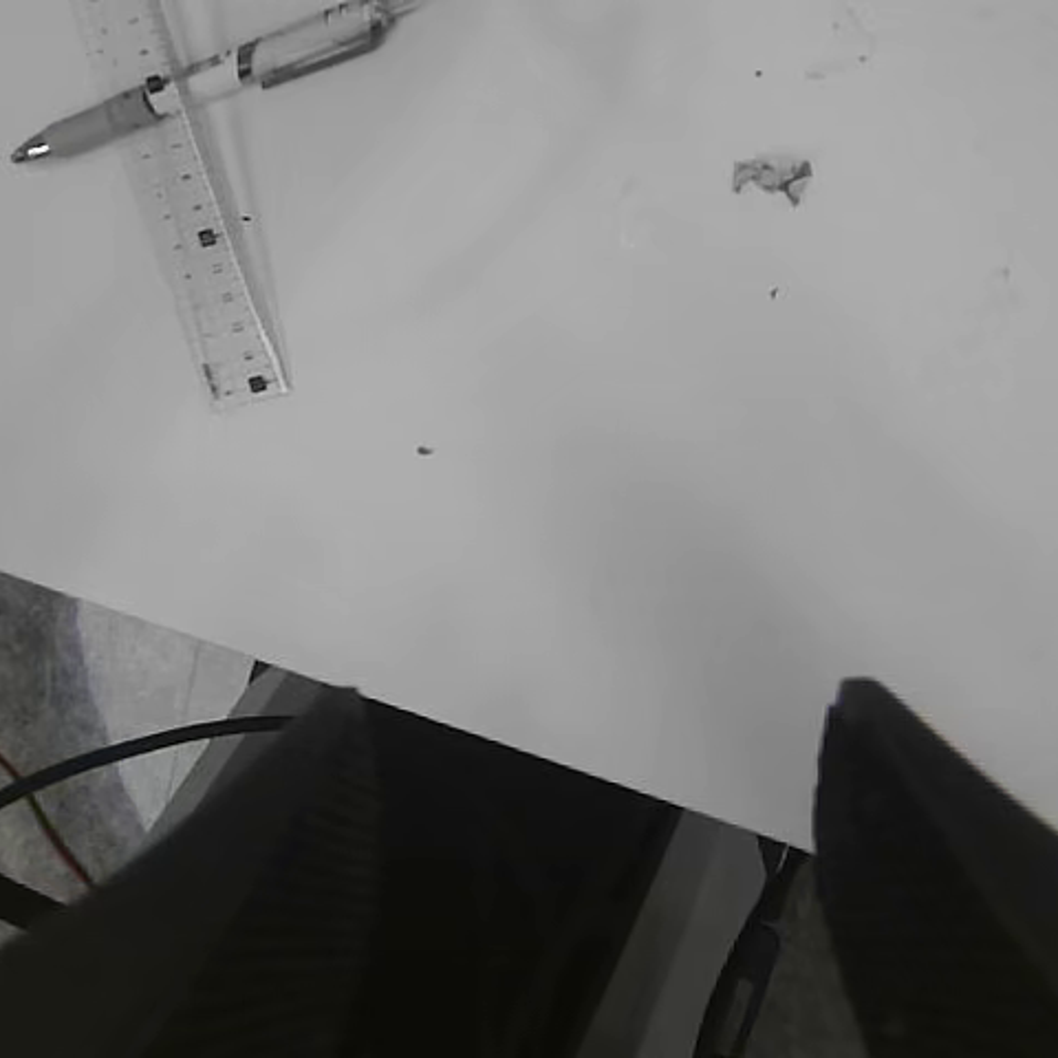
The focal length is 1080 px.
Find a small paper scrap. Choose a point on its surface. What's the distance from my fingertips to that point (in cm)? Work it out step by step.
Where the fingertips would meet: at (590, 713), depth ≈ 12.1 cm
Small paper scrap: at (774, 175), depth ≈ 33.2 cm
Forward = object depth − fingertip depth = 33.2 − 12.1 = 21.1 cm
Right of the fingertips ≈ 5.4 cm
Down from the fingertips ≈ -12.1 cm
Distance = √(forward² + right² + down²) = √(21.1² + 5.4² + (-12.1)²) = 24.9 cm
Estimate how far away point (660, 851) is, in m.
0.84
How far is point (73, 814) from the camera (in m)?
1.26
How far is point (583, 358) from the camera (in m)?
0.35
